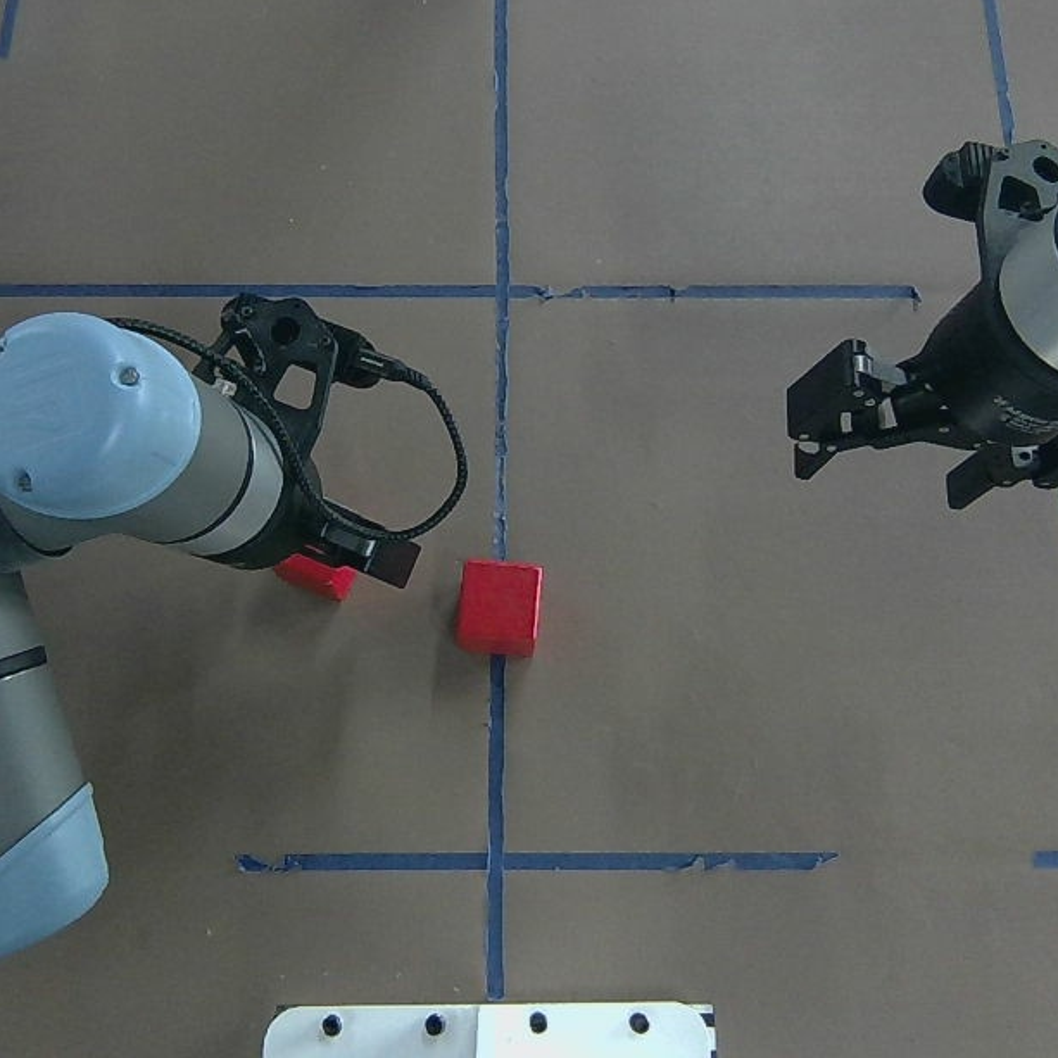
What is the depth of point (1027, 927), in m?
0.744
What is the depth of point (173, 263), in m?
0.902
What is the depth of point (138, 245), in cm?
90.9
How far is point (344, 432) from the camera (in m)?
0.857
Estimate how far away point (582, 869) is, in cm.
75.8
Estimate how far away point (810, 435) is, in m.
0.607
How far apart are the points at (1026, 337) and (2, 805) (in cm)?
45.3
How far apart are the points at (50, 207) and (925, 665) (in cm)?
71.9
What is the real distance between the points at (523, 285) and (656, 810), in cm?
38.2
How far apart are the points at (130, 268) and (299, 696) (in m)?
0.347
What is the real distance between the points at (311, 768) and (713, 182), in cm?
52.1
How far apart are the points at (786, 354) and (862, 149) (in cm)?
18.9
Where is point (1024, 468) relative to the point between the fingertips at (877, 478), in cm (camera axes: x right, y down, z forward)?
6.6, -0.7, -3.8
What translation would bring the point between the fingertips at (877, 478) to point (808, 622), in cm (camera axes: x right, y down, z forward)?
-0.4, 10.2, 14.6
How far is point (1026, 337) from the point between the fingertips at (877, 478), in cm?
18.0
